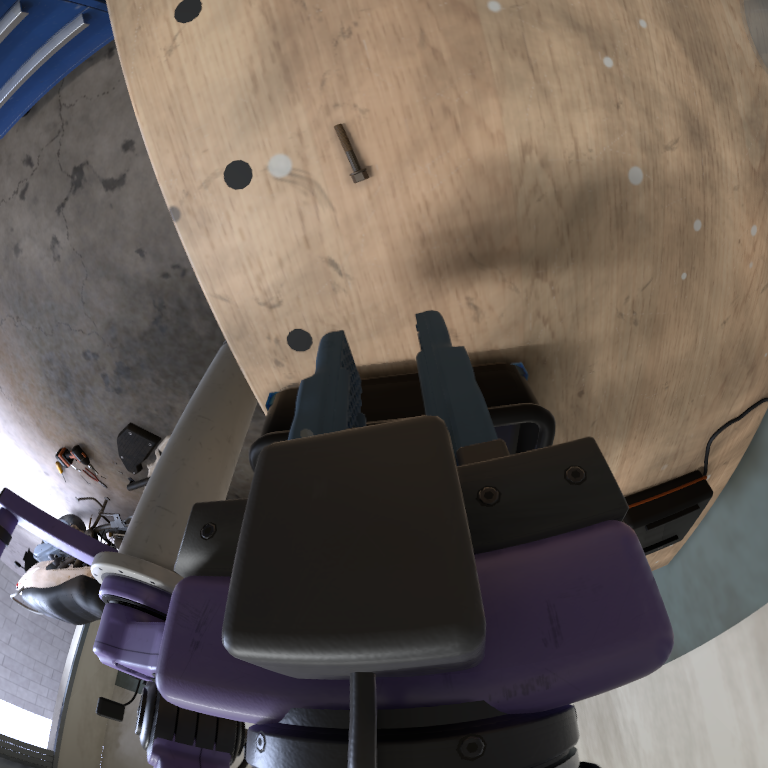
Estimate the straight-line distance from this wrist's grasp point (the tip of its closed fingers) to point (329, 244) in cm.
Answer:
9.8

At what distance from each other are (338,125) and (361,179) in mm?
35

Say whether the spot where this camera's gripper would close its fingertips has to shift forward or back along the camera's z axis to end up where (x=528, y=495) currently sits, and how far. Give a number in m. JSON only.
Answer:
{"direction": "back", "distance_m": 0.093}

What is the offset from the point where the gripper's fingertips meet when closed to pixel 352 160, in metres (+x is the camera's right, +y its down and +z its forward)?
(-0.018, -0.108, 0.023)

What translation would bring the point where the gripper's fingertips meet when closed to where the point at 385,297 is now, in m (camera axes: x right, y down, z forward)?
(0.000, -0.041, 0.081)

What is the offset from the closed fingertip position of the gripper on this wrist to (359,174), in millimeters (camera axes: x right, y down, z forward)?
(-15, -100, 25)

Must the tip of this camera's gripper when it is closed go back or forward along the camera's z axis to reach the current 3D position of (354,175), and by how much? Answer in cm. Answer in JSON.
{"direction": "forward", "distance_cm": 2.6}

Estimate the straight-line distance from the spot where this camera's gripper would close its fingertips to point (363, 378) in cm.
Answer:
12.1

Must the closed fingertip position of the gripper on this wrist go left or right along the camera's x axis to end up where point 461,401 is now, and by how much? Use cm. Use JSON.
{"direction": "right", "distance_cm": 2.0}

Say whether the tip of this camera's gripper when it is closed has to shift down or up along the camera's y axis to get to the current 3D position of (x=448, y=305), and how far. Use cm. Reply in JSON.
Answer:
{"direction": "up", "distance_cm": 3.7}

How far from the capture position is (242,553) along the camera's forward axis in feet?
0.14

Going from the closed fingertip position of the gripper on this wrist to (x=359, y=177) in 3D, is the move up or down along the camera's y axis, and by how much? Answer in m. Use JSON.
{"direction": "up", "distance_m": 0.099}

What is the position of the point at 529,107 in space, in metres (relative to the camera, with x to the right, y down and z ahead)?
(0.085, -0.161, 0.164)

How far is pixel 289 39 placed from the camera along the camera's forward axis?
0.14 meters

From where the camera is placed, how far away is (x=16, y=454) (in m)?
1.65

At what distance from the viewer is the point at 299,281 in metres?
0.23

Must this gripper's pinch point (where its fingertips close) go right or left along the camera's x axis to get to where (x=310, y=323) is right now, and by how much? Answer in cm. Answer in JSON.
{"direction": "left", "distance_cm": 5.1}

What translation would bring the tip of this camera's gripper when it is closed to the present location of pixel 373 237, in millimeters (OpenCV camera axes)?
(-7, -74, 57)
